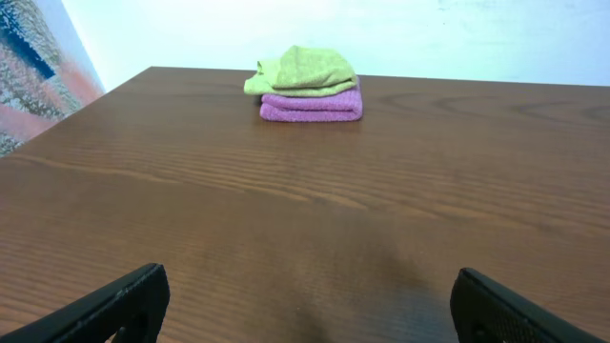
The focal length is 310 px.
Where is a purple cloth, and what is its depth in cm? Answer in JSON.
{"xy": [337, 108], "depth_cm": 44.1}
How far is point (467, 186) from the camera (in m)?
0.337
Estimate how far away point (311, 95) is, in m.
0.450
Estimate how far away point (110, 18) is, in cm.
65.5
